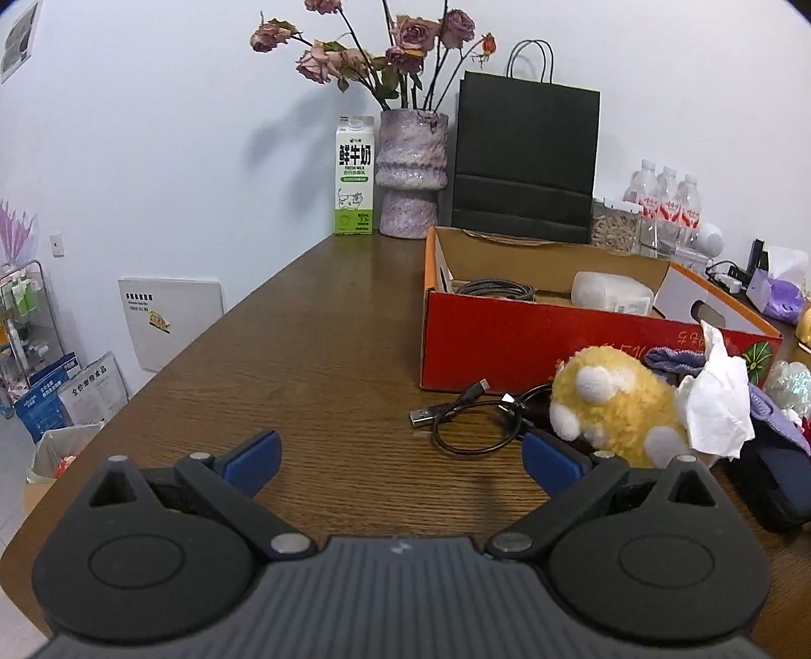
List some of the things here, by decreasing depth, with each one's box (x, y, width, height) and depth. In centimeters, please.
1. green milk carton: [335, 116, 40, 118], 64.0 cm
2. clear plastic bottle: [623, 160, 37, 97], 63.3 cm
3. clear plastic bottle: [656, 166, 24, 89], 63.0 cm
4. clear plastic bottle: [675, 174, 27, 73], 61.9 cm
5. ceramic vase: [376, 109, 73, 130], 60.7 cm
6. black paper bag: [451, 72, 149, 171], 58.6 cm
7. dried pink rose: [340, 48, 28, 29], 54.7 cm
8. dried pink rose: [385, 46, 39, 28], 47.4 cm
9. dried pink rose: [297, 41, 45, 43], 45.8 cm
10. dried pink rose: [249, 20, 45, 32], 45.4 cm
11. dried pink rose: [440, 9, 35, 40], 44.1 cm
12. dried pink rose: [392, 15, 48, 38], 43.4 cm
13. coiled black cable: [456, 278, 80, 23], 42.3 cm
14. translucent plastic container: [571, 271, 83, 45], 36.7 cm
15. red cardboard box: [421, 228, 361, 164], 23.2 cm
16. black USB cable: [410, 380, 141, 77], 22.4 cm
17. yellow plush toy: [550, 346, 141, 122], 16.9 cm

